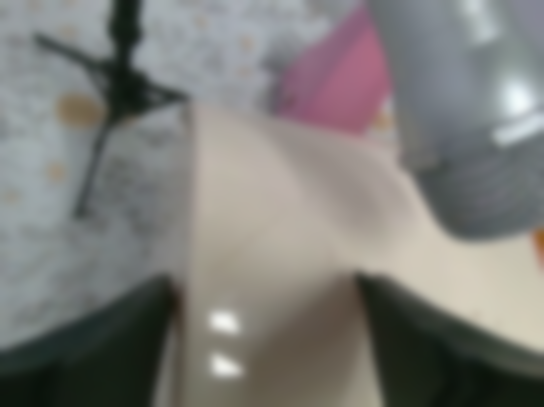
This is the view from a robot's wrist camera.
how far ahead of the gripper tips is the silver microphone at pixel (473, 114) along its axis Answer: 0.4 inches
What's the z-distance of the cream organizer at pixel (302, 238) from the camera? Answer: 5.7 inches
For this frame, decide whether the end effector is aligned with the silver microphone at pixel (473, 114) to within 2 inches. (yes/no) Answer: No
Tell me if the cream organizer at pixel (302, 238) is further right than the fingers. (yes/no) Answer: Yes
